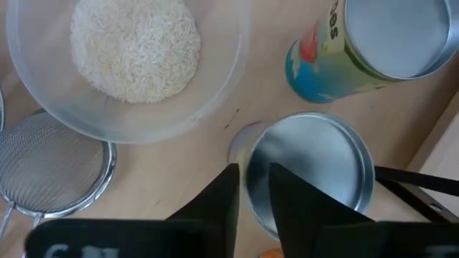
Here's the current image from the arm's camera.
- gripper approach offset of the bowl at pixel (112, 120) (meters): 0.07
- the lid at pixel (310, 142) distance along gripper axis (meters): 0.02
- the lid at pixel (310, 142) left/right from fingers (meters): right: 0.03
- lateral move to align with the bowl at pixel (112, 120) (meters): left: 0.10
- the shiny-topped can at pixel (378, 43) depth (from camera) (meters): 0.12
- the shiny-topped can at pixel (378, 43) side relative to gripper (left/right): right
